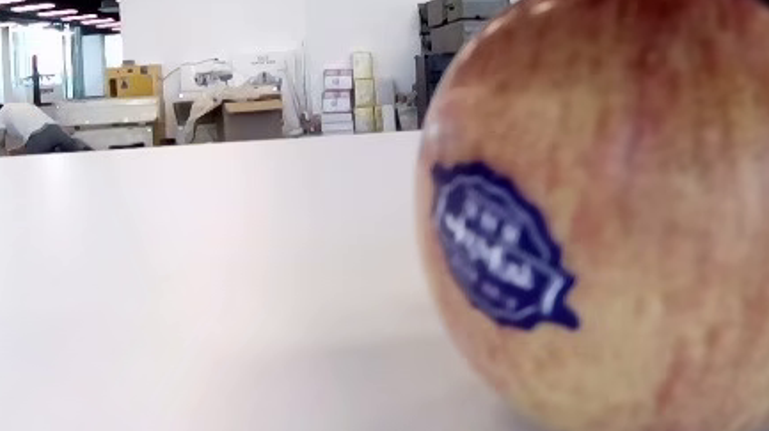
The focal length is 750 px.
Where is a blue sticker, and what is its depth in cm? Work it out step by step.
Position in the image: (499, 249)
Opposite edges: (458, 165), (537, 324)
Span in the image = √((537 - 458)² + (324 - 165)²) = 178 px
Actual span ≈ 2.2 cm
Distance = focal length × actual span / span in the image = 750 × 2.2 / 178 = 9.3 cm
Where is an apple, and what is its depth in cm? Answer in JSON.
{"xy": [654, 181], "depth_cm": 7.2}
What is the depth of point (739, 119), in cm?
6.8
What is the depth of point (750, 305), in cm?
7.0
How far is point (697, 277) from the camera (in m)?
0.07
